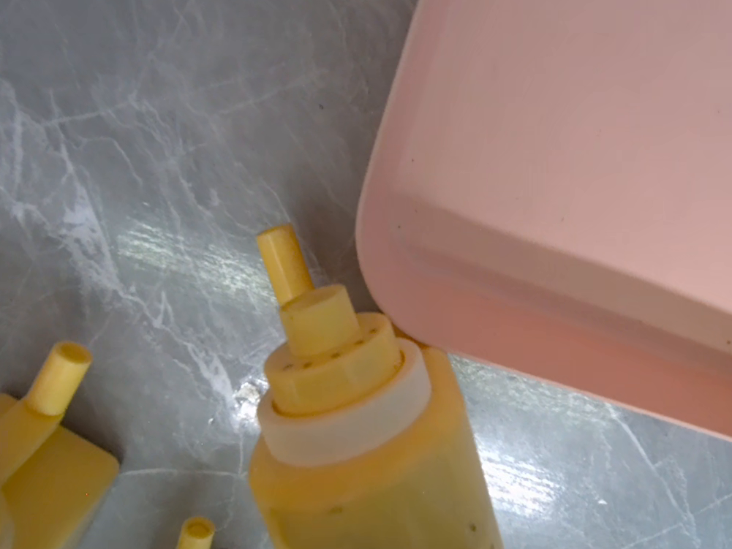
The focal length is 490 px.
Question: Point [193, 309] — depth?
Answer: approx. 6.4 in

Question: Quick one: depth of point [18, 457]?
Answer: approx. 5.3 in

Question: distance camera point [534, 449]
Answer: approx. 6.7 in

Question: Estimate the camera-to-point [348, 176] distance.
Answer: approx. 6.0 in

